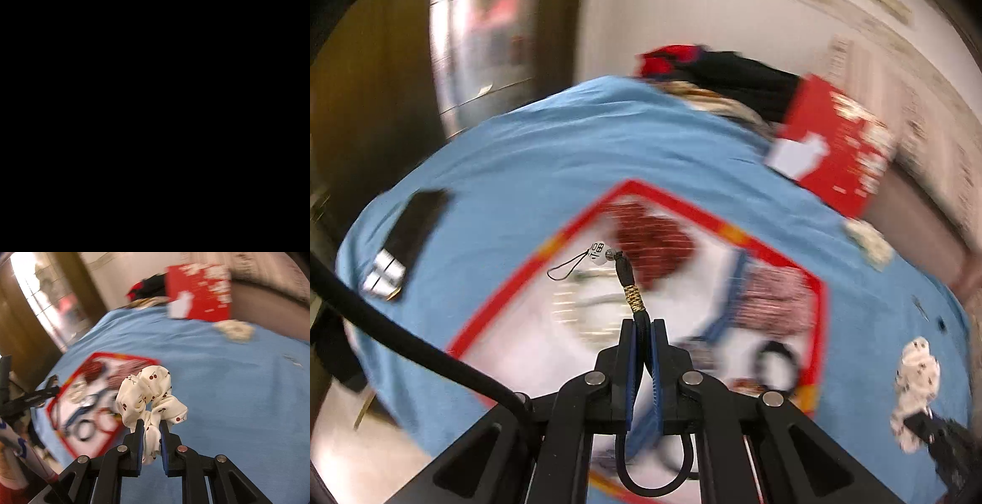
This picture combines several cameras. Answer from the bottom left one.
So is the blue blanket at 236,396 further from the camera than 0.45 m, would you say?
no
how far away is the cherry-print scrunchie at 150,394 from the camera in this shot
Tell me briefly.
The camera is 0.129 m from the cherry-print scrunchie at 150,394.
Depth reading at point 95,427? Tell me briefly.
Its depth is about 0.229 m.
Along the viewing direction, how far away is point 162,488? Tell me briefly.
Looks like 0.135 m.
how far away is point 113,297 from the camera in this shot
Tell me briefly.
It's 1.048 m away.
